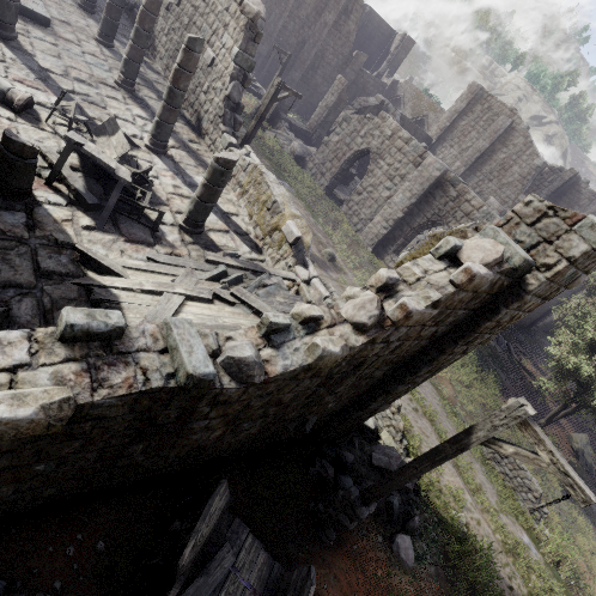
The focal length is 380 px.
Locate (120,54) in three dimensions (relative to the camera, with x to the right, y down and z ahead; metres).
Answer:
(-7.10, -9.66, 15.41)

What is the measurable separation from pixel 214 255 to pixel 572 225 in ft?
22.7

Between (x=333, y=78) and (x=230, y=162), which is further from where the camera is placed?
(x=333, y=78)

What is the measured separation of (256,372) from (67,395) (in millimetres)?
2054

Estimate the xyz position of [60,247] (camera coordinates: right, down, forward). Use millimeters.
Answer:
(-4413, -932, 6989)

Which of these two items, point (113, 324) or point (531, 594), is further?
point (531, 594)

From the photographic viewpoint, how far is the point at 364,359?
20.2ft

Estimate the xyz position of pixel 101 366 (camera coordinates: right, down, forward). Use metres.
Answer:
(-1.87, 0.66, 3.55)

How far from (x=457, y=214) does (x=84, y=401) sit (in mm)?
20030

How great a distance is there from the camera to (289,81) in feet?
142

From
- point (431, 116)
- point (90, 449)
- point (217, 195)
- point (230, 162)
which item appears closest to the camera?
point (90, 449)

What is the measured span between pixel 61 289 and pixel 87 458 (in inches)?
128

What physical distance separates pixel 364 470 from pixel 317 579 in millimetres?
3033

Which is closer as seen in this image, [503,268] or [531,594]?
[503,268]

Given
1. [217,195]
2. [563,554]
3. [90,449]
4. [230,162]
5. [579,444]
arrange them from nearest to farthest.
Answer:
[90,449] → [230,162] → [217,195] → [563,554] → [579,444]

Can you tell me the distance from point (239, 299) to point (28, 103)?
715cm

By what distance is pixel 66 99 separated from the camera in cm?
1071

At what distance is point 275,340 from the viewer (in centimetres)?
509

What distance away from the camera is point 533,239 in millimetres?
6433

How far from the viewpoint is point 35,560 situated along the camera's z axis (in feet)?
15.2

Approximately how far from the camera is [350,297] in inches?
223

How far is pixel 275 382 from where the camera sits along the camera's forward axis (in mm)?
5074

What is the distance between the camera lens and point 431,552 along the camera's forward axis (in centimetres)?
926
